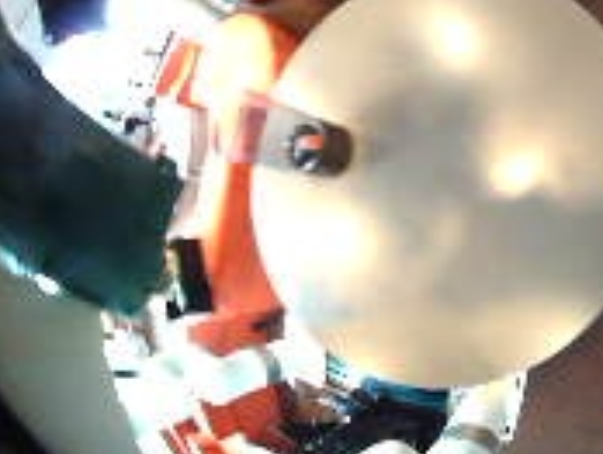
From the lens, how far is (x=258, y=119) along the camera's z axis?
0.372 meters

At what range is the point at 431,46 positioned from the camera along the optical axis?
0.361 m

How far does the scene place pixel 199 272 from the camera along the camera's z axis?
4.306 feet

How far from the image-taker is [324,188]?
579mm

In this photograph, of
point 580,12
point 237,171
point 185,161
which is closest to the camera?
point 580,12

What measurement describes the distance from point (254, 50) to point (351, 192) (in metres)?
1.591

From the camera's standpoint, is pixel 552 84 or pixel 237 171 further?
pixel 237 171

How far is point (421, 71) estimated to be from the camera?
387 millimetres

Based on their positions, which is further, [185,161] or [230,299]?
[185,161]

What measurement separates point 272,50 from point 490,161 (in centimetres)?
156.2

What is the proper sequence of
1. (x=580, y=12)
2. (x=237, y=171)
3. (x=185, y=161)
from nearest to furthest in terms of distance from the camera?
(x=580, y=12) < (x=237, y=171) < (x=185, y=161)

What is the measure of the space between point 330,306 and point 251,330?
55.05 inches

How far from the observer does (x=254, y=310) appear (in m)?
1.577

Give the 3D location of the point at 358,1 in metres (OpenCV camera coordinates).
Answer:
(0.119, -0.567, 0.487)

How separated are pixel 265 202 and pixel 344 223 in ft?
0.914

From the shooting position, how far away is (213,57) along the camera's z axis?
2119 mm

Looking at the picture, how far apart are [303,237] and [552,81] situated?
58.3 centimetres

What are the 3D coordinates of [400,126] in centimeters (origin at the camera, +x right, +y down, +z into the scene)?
(18.0, -17.8, 43.3)

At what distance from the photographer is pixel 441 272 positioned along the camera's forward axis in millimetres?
397

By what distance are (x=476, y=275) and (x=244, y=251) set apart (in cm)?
110.1

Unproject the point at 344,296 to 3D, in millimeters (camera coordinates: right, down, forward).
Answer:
(80, 141, 546)

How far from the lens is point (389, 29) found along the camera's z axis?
0.424m

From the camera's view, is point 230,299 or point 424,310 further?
point 230,299
